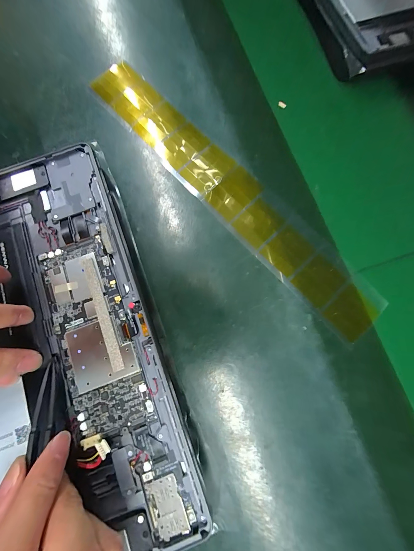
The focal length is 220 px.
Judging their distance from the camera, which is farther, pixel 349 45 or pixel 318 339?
pixel 349 45

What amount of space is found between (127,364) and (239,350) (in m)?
0.077

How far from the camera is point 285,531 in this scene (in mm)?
136

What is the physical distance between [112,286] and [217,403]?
10.8 centimetres

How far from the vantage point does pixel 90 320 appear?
0.140 m

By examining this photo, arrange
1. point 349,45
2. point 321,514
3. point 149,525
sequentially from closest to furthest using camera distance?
1. point 149,525
2. point 321,514
3. point 349,45

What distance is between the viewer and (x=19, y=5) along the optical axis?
24.0 cm

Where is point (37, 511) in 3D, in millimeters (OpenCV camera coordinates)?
(-69, 97, 89)

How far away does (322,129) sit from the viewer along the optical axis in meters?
0.380

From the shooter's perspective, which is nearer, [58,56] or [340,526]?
[340,526]

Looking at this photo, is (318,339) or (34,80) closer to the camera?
(318,339)

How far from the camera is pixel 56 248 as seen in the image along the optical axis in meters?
0.150

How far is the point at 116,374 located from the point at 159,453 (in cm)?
5.0

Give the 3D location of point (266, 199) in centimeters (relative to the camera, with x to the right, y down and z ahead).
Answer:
(5.0, -6.4, 18.2)

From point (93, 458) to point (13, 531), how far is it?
0.044 m

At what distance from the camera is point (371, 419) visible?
0.144 m

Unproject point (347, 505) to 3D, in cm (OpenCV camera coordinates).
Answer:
(9.0, 14.7, 13.9)

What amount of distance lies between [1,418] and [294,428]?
18.4 cm

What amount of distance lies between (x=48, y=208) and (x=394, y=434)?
28.0cm

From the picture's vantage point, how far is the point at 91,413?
13.0 centimetres

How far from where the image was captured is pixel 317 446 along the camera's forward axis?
0.477ft

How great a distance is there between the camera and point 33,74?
0.717 ft

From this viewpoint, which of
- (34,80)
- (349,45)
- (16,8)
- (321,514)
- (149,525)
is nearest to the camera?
(149,525)
